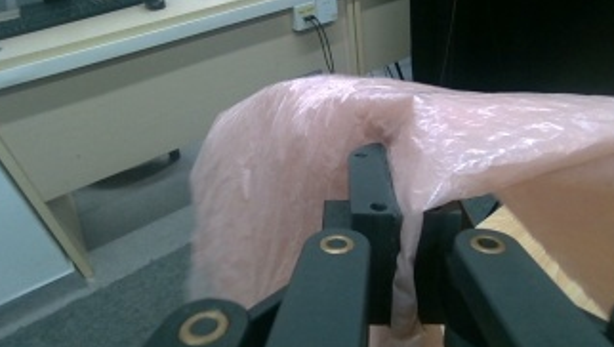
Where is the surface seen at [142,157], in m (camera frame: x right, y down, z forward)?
(-0.521, -0.054, 1.368)

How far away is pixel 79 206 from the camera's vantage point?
69.39 inches

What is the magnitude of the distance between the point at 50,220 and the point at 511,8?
1.594 m

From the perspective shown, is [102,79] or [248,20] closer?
[102,79]

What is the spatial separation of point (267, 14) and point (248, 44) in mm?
116

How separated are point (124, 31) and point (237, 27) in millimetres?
321

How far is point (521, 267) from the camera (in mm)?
65

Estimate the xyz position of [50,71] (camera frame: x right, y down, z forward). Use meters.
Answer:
(-0.643, -0.259, 1.088)

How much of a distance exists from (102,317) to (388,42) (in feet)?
4.559

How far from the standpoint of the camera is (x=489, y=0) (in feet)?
4.295

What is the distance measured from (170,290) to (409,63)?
1.628m

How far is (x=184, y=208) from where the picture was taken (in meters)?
1.658

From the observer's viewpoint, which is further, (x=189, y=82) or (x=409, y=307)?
(x=189, y=82)

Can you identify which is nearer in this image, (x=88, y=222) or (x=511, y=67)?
(x=511, y=67)

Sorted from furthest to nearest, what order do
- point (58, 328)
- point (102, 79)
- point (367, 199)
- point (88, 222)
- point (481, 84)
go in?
1. point (88, 222)
2. point (481, 84)
3. point (58, 328)
4. point (102, 79)
5. point (367, 199)

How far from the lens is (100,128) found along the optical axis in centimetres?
125.2

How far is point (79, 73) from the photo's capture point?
1144 mm

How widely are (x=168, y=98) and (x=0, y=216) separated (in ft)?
1.776

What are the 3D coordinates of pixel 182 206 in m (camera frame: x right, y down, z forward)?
(-0.480, 0.128, 1.667)

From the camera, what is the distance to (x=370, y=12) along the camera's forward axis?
153.0 centimetres

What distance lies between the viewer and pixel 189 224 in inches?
62.12

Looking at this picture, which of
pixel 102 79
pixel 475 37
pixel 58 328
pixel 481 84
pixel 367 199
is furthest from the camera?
pixel 481 84

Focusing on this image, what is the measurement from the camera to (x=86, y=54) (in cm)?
110.6
